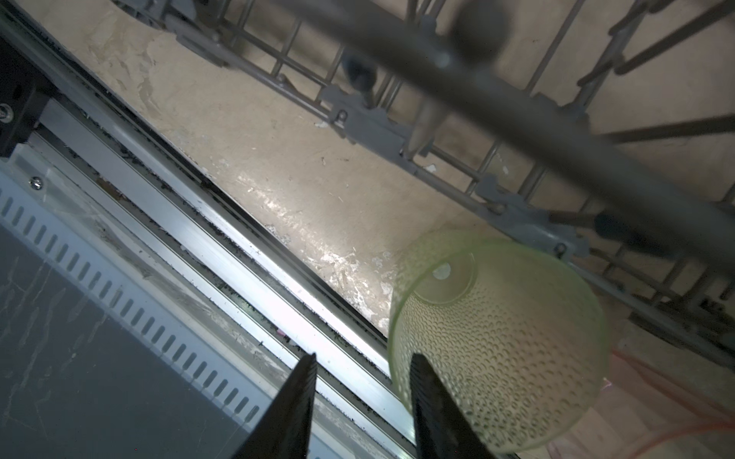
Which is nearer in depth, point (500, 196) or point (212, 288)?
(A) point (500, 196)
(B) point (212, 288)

(A)

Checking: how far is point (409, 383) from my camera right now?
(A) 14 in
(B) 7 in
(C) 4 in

(C)

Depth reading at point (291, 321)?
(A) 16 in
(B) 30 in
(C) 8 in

(C)

